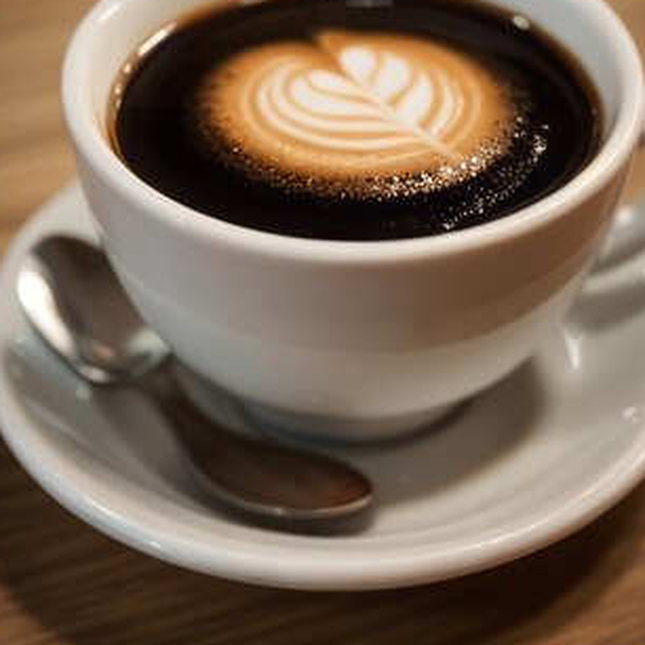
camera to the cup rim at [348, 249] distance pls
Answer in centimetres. 32.6
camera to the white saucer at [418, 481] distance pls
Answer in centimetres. 37.2
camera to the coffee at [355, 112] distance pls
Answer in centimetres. 38.5
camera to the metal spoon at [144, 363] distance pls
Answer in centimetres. 38.8
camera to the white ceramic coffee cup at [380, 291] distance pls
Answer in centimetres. 33.0
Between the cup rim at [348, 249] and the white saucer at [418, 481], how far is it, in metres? 0.064
